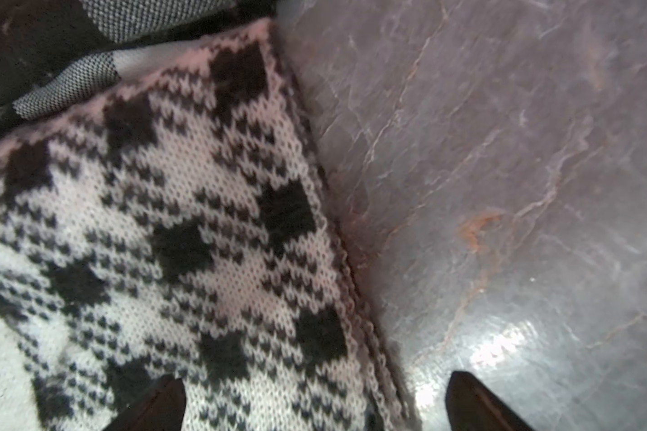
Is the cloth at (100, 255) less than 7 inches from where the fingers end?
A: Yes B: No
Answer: A: Yes
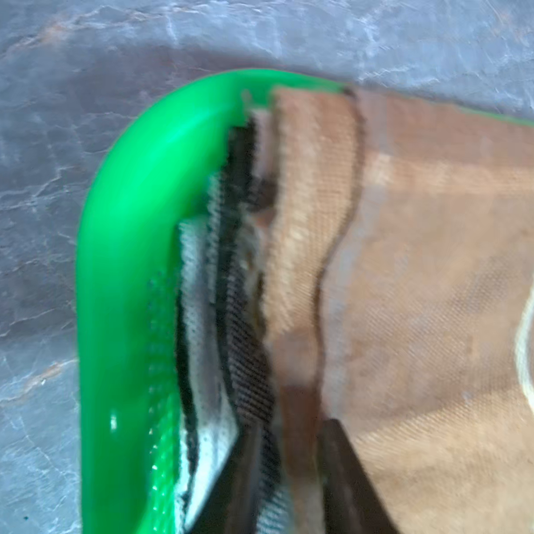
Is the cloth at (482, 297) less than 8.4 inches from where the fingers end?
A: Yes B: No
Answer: A: Yes
